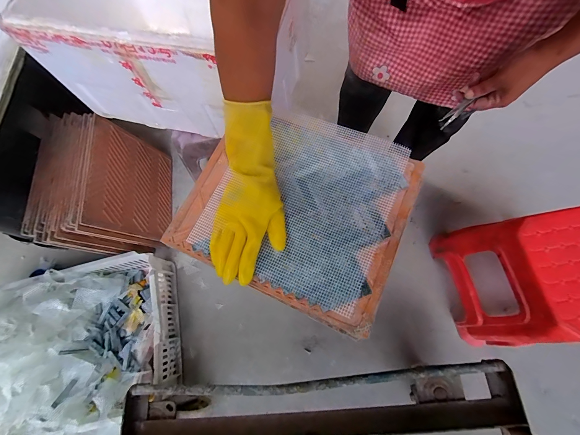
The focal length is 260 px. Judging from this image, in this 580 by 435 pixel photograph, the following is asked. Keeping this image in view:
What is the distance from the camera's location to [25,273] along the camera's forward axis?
83.8cm

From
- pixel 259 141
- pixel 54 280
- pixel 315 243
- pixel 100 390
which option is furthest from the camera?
pixel 54 280

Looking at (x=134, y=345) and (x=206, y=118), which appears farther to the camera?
(x=134, y=345)

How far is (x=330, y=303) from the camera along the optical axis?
14.65 inches

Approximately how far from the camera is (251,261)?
1.256ft

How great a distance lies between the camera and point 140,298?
2.466 ft

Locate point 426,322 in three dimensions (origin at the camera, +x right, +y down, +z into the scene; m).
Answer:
(0.392, 0.302, 0.734)

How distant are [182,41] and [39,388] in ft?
2.65

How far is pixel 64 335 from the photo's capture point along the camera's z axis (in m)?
0.66

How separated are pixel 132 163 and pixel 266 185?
647 millimetres

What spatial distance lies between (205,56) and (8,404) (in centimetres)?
83.9

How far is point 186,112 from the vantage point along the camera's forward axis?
1.905ft

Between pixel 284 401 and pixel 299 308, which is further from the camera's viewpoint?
pixel 284 401

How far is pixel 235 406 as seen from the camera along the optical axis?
69.3 centimetres

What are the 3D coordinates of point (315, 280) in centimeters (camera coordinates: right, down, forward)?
(3.9, 9.4, 38.6)

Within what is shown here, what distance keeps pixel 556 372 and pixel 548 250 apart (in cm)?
36.7

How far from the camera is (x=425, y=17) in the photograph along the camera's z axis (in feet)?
1.46

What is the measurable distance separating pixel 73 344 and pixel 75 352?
0.02m

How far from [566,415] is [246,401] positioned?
74.1 cm

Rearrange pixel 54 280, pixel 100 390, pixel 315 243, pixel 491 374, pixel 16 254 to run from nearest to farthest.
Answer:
pixel 315 243 < pixel 491 374 < pixel 100 390 < pixel 54 280 < pixel 16 254

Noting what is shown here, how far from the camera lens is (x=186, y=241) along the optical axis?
41.7cm

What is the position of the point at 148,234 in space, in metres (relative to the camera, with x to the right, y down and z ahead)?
(-0.436, 0.052, 0.788)

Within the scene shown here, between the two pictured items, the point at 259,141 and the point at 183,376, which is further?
the point at 183,376
